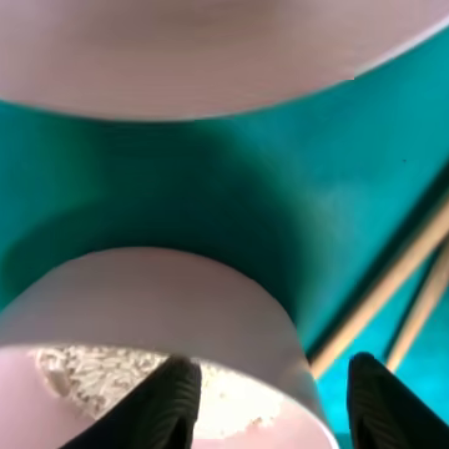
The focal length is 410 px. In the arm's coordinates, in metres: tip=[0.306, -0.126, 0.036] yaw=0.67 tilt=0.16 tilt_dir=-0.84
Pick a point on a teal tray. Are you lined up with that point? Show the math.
Teal tray: at (283, 188)
Going straight down, the gripper lands at: (271, 356)
Gap right in the image: about 0.003 m
Gap up in the image: about 0.025 m
Image right, in the arm's axes = (cos(yaw), sin(yaw)) = (cos(0.67), sin(0.67)) = (0.784, 0.621)
Image up, in the arm's axes = (-sin(yaw), cos(yaw)) = (-0.621, 0.784)
Move = gap right * image right + gap up * image up = 0.003 * (0.784, 0.621) + 0.025 * (-0.621, 0.784) = (-0.013, 0.021) m
Goal = tip + move = (0.306, -0.126) + (-0.013, 0.021) = (0.293, -0.105) m
Distance to move = sqrt((-0.013)^2 + 0.021^2) = 0.025 m
Lined up (within 0.02 m)? 0.025 >= 0.02, so no
